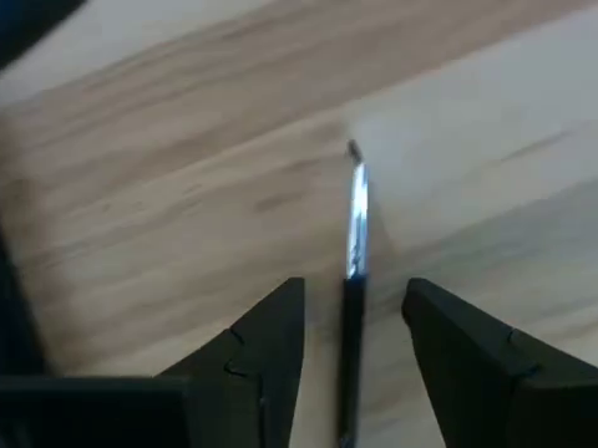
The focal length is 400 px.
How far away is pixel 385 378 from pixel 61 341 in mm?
92

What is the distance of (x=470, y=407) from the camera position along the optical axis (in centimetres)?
7.1

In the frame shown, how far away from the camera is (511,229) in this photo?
0.333 feet

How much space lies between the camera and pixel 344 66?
10.7cm

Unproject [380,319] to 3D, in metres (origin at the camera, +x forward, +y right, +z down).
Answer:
(0.106, 0.022, 0.025)

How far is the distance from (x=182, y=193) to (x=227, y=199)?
0.01 m

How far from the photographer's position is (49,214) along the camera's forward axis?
0.12 m

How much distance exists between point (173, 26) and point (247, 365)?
0.10 m

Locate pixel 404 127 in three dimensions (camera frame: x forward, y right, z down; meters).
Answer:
(0.105, 0.028, -0.025)

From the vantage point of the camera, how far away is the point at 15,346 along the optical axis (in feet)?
0.37

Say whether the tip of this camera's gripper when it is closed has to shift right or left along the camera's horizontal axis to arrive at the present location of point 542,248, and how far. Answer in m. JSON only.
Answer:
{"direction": "right", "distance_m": 0.046}

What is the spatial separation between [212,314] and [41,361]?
0.163ft

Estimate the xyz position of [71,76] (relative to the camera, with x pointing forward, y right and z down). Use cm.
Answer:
(11.8, -6.4, -4.2)

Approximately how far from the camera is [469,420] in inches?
2.82

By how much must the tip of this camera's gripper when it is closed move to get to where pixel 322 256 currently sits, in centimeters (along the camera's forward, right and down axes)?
(0.0, -1.1, -1.1)

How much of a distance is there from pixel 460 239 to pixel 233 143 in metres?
0.07

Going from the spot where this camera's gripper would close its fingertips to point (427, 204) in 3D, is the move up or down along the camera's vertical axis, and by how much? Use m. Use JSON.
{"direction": "up", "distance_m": 0.025}

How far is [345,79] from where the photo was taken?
0.11 metres

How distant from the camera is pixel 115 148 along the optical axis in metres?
0.12

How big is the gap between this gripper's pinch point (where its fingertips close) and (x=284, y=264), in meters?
0.02

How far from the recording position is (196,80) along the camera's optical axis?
0.371 feet
